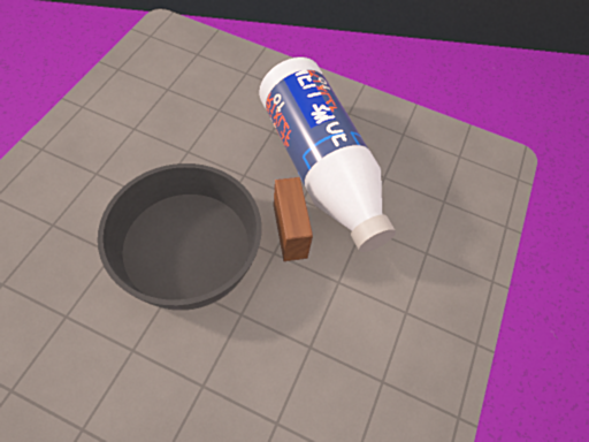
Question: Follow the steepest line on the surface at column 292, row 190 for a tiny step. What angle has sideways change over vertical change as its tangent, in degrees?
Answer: Approx. 90°

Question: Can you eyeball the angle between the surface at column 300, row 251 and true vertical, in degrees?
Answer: Approx. 0°

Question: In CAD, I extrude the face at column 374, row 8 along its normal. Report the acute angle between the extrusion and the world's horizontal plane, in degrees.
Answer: Approx. 0°

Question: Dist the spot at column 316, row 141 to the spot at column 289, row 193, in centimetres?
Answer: Approx. 5 centimetres

